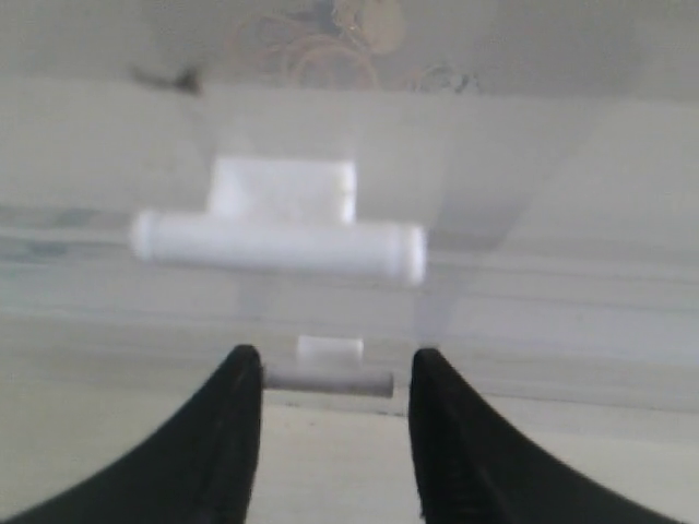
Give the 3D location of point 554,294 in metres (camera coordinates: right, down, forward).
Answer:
(0.058, 0.016, 0.153)

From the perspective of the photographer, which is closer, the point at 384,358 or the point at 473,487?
the point at 473,487

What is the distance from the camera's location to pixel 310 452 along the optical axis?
151 mm

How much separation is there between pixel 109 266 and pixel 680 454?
6.82 inches

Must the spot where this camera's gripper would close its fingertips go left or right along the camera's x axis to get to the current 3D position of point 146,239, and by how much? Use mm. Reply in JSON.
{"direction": "left", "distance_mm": 20}

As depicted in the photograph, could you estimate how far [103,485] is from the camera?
67mm

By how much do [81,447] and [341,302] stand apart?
8.5 centimetres

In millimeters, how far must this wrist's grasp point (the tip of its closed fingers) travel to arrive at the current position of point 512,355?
62

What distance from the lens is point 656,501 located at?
0.141m

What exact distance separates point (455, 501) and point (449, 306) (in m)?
0.092

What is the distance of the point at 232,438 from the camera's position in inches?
3.14

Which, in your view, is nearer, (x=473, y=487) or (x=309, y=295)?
(x=473, y=487)

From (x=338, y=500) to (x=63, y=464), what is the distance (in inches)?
3.06

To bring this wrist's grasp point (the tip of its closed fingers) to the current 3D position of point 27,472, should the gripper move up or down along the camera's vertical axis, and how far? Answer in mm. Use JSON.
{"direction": "down", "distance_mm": 34}

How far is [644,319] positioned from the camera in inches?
6.10

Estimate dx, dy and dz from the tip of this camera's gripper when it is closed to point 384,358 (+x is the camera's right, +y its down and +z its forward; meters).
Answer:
(0.012, 0.004, 0.040)

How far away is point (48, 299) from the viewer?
0.544 ft

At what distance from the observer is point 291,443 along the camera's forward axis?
15.2cm

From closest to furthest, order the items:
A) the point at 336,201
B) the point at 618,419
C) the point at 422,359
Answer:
the point at 336,201, the point at 422,359, the point at 618,419

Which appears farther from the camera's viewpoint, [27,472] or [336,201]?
[27,472]

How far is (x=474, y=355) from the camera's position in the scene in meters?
0.159

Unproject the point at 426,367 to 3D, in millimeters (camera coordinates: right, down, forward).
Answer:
(15, 25, 103)

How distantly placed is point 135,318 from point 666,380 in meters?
0.157

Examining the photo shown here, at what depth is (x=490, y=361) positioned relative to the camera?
0.520 feet

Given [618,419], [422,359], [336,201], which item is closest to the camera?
[336,201]

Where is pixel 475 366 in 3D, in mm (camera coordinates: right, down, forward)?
(38, 37, 158)
